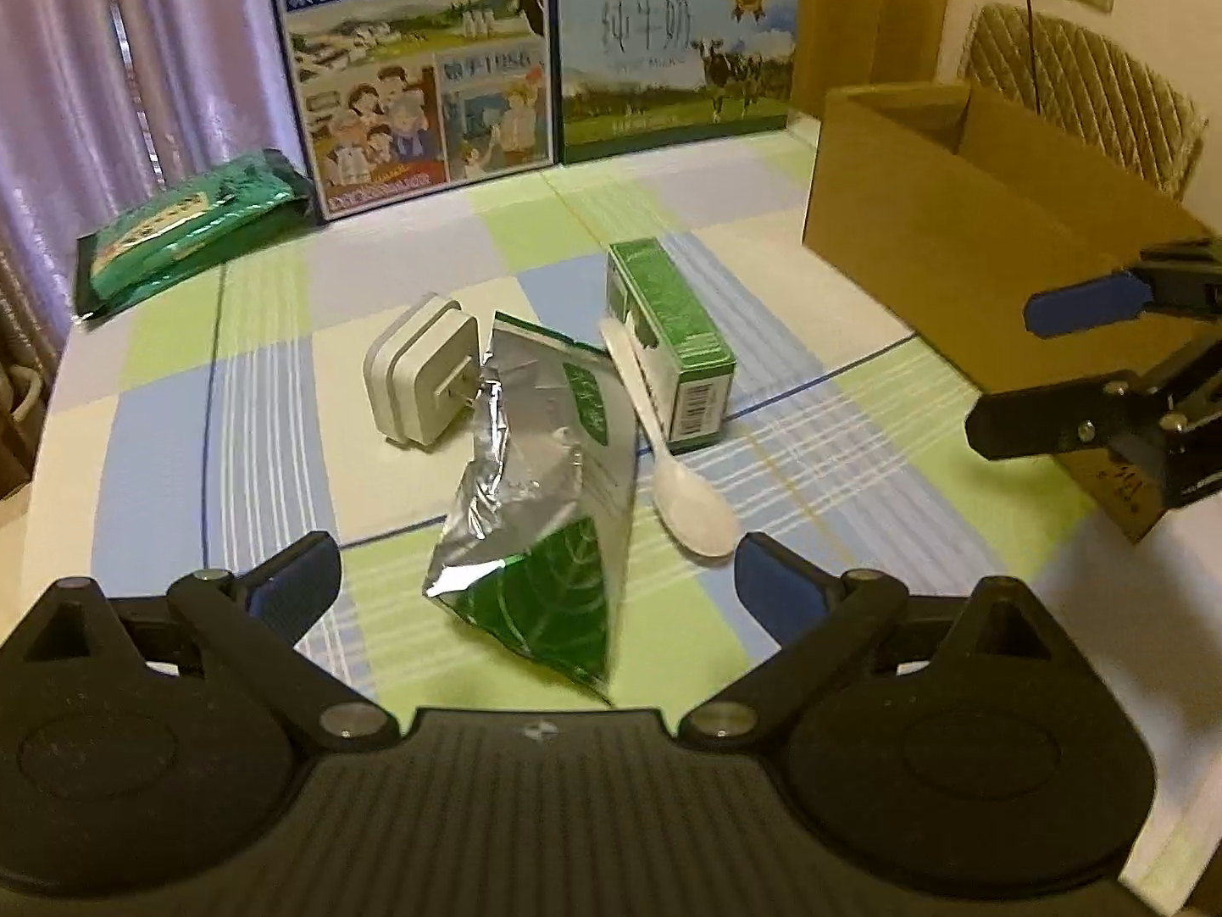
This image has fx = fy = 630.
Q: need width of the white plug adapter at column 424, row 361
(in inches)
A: 2.8
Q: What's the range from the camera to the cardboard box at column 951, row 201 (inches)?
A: 12.1
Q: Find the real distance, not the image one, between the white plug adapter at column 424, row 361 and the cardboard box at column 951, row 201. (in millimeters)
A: 314
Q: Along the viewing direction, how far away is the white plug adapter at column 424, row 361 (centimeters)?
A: 28.9
